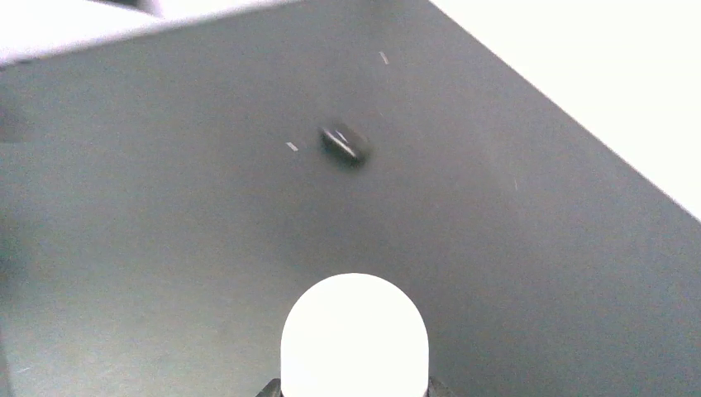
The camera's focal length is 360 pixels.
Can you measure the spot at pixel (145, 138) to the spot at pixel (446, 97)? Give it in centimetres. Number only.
39.4
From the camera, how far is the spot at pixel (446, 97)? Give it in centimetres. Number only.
51.0
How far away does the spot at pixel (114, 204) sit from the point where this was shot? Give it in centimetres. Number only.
35.5
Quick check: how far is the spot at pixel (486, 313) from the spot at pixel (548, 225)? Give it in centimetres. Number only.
14.4
